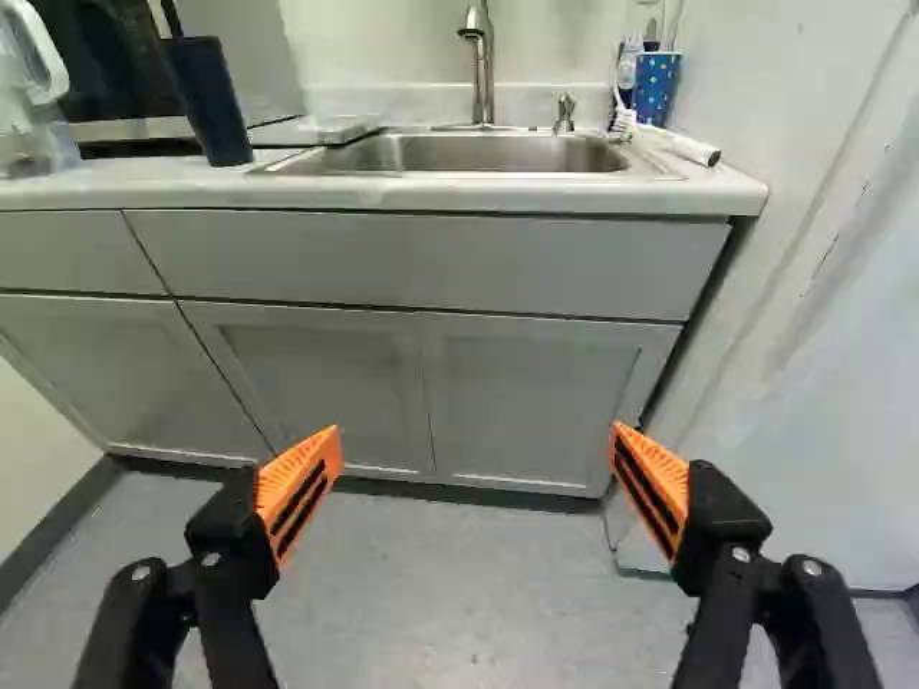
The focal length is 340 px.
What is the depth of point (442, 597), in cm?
80.7
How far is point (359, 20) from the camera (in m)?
0.820
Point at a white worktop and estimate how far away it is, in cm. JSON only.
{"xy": [88, 190], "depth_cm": 51.1}
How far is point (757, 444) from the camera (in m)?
0.527
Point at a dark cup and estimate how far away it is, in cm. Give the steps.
Position in the image: (210, 96)
Opposite edges: (184, 108), (234, 93)
Size in the image = √((234 − 184)² + (108 − 93)²) = 52 px
Physical size ≈ 7.6 cm
Distance = focal length × physical size / size in the image = 340 × 7.6 / 52 = 49.7 cm
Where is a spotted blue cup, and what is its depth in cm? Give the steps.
Position in the image: (656, 88)
Opposite edges: (636, 85), (676, 90)
Size in the image = √((676 − 636)² + (90 − 85)²) = 40 px
Physical size ≈ 8.5 cm
Distance = focal length × physical size / size in the image = 340 × 8.5 / 40 = 72.2 cm
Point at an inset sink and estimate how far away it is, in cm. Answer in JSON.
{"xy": [496, 154], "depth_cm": 83.9}
